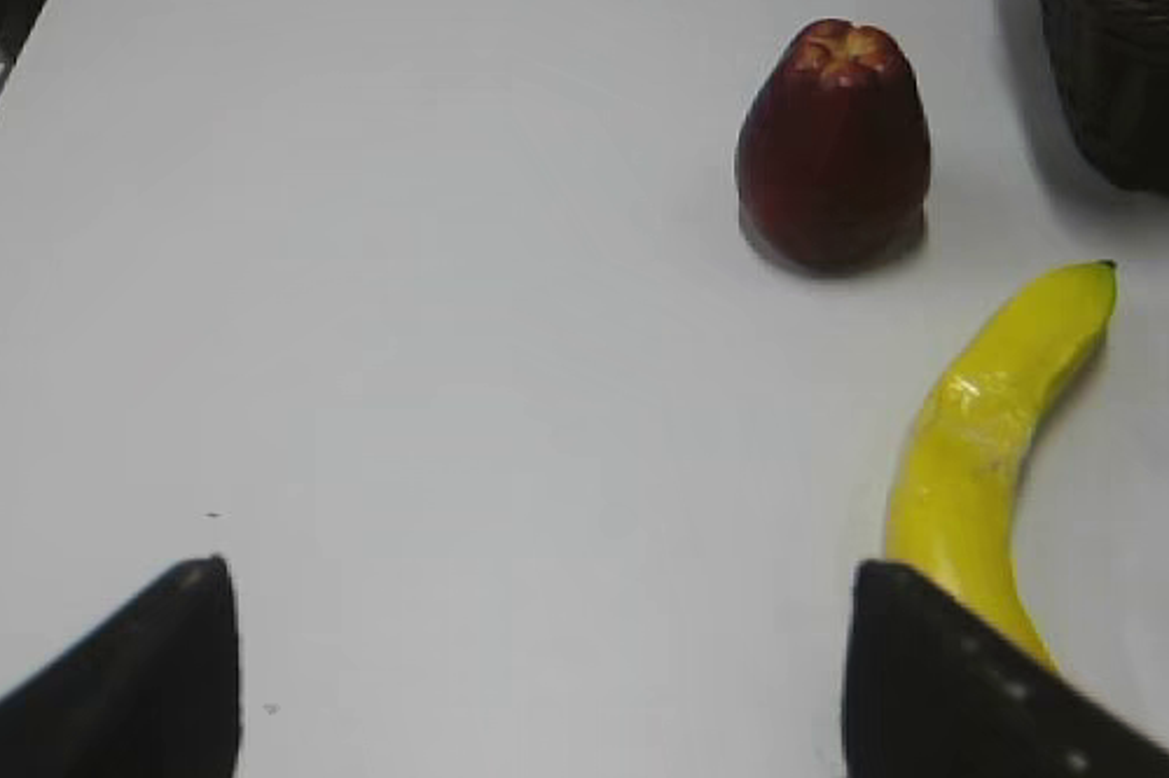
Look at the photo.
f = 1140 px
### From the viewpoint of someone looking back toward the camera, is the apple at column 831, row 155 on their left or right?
left

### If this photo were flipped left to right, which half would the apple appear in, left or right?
left

